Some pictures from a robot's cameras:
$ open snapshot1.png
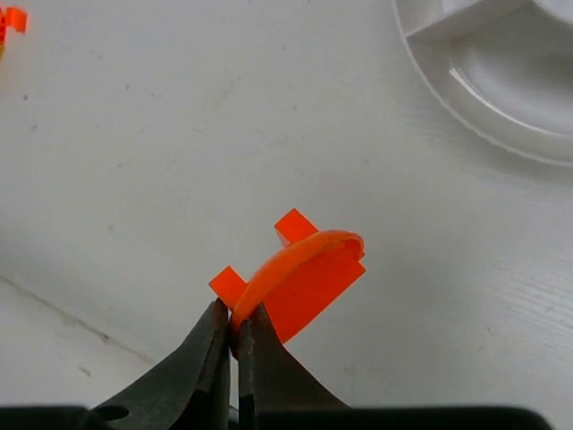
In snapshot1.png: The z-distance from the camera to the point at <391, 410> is 3.4 cm.
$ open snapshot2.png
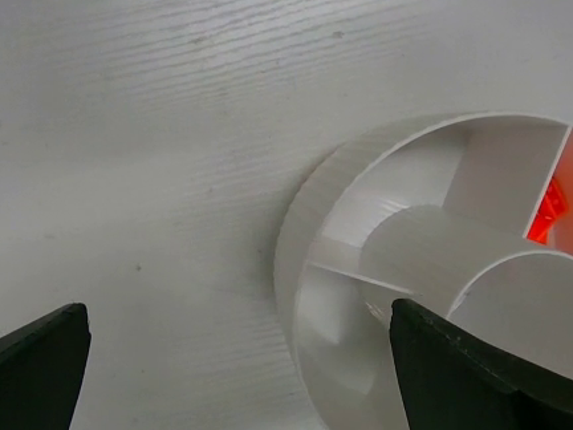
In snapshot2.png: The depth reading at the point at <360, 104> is 27.0 cm.
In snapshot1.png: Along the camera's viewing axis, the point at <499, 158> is 28.5 cm out.
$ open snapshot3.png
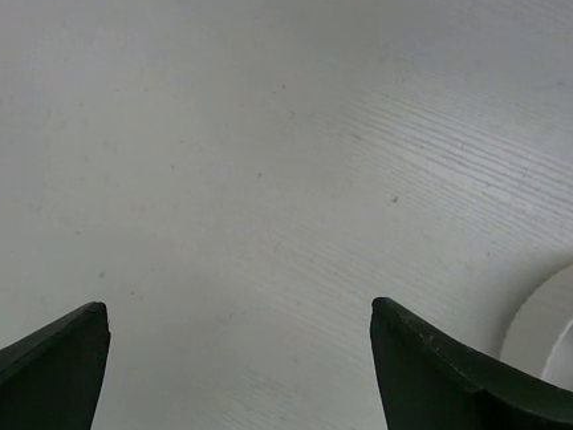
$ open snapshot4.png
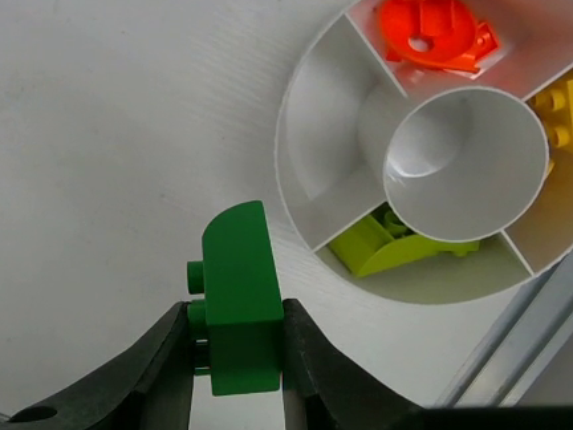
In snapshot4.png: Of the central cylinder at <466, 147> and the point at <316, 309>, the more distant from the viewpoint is the point at <316, 309>.
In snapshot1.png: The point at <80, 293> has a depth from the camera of 49.8 cm.
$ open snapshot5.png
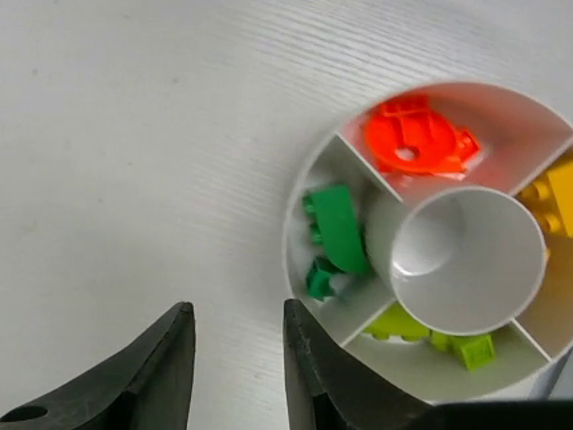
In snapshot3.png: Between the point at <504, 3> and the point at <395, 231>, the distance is 15.1 cm.
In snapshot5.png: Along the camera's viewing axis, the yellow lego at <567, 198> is 23.9 cm out.
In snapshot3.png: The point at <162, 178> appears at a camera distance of 35.4 cm.
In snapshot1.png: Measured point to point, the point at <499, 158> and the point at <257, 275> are 19.6 cm apart.
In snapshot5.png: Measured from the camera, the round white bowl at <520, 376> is 25.0 cm away.
